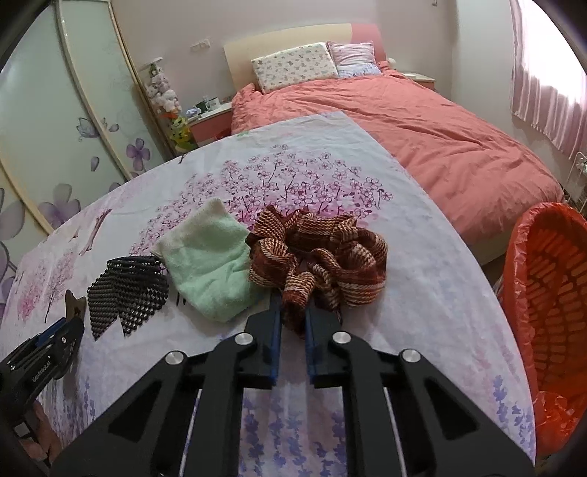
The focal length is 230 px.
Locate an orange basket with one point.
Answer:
[528, 257]

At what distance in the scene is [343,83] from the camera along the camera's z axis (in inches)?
54.73

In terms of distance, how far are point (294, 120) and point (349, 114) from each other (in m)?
0.820

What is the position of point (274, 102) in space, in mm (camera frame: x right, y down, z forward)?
(-123, -885, 1270)

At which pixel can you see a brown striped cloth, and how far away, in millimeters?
(323,252), 116 millimeters

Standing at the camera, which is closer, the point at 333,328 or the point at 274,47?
the point at 333,328

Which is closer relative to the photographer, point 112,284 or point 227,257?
point 227,257

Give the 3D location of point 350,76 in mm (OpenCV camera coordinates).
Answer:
(472, -1363, 1486)

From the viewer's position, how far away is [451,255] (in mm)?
125

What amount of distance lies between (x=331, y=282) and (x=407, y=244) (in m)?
0.069

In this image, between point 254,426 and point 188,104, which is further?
point 188,104

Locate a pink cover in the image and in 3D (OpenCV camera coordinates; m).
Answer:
(433,124), at (0.626, -0.515, 0.775)

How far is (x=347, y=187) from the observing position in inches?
7.45

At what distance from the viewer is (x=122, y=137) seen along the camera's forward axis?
3.998ft

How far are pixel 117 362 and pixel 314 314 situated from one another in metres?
0.164

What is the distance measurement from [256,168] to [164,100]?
199.1 centimetres

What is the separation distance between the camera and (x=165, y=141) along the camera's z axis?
1.893 metres

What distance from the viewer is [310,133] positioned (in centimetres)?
27.9

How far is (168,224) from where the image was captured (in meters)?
0.212

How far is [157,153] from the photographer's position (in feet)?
5.764
